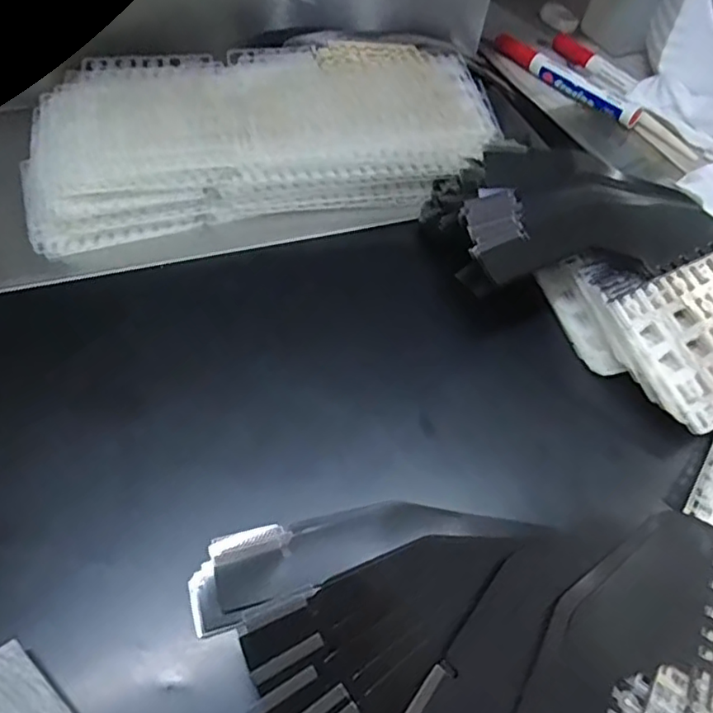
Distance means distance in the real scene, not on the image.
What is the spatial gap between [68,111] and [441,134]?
22.3 centimetres

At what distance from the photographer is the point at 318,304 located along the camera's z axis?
1.123ft

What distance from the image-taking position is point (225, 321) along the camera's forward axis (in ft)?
1.062

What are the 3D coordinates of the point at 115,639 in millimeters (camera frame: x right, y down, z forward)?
(-90, 105, 228)

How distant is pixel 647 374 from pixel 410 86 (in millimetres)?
231

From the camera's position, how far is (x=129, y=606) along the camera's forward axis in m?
0.235

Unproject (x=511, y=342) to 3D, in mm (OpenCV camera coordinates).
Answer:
(86, -8, 339)

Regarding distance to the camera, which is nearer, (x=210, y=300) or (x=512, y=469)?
(x=512, y=469)

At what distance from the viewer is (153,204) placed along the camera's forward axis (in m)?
0.347

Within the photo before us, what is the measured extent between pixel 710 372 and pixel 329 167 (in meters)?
0.234

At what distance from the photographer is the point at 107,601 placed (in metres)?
0.235

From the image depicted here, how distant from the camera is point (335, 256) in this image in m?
0.363

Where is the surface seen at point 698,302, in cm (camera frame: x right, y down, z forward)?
(17.6, -2.8, 31.6)

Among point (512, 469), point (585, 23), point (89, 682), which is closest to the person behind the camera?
point (89, 682)

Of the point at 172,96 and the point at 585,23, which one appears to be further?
the point at 585,23

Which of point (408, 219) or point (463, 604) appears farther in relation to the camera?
point (408, 219)

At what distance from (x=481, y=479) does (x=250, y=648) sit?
0.123 meters

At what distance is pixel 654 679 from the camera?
22.4 centimetres

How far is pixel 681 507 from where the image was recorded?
0.903 ft

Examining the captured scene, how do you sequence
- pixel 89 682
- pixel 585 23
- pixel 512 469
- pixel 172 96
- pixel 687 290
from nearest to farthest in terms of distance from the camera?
pixel 89 682 < pixel 512 469 < pixel 687 290 < pixel 172 96 < pixel 585 23

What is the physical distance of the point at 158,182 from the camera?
342mm

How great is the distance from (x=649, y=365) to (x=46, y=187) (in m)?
0.331

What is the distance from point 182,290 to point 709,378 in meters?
0.272
